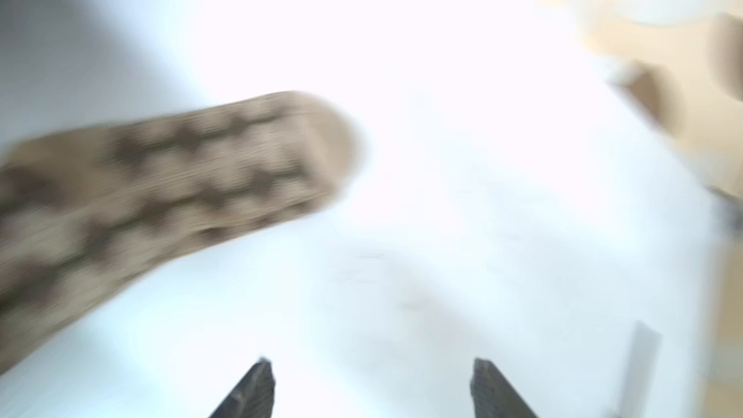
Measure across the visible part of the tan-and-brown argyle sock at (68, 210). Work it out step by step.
Physical size ≈ 9.4 cm
Edge pixels: (27, 141), (116, 291)
Apparent size = sqrt((116 - 27)^2 + (291 - 141)^2) = 174 px
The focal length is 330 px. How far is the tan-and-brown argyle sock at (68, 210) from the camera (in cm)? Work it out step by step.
Depth = focal length * physical size / apparent size = 330 * 9.4 / 174 = 17.8 cm
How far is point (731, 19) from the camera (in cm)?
33.7
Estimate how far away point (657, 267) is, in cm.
36.1
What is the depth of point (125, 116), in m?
0.21
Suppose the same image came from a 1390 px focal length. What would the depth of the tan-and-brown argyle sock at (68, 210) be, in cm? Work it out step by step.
Depth = focal length * physical size / apparent size = 1390 * 9.4 / 174 = 75.1 cm
